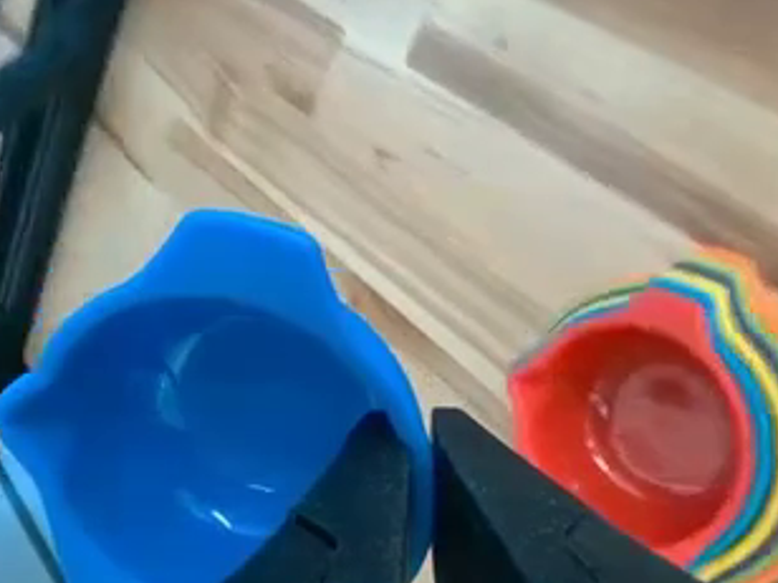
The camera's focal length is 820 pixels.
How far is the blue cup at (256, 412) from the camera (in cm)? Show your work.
Actual size ≈ 5.2 cm
Edges: (42, 502), (392, 356)
Apparent size = sqrt((392 - 42)^2 + (502 - 356)^2) = 379 px
Depth = focal length * actual size / apparent size = 820 * 5.2 / 379 = 11.3 cm
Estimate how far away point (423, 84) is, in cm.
33.5
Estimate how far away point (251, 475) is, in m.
0.12
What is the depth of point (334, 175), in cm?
37.0
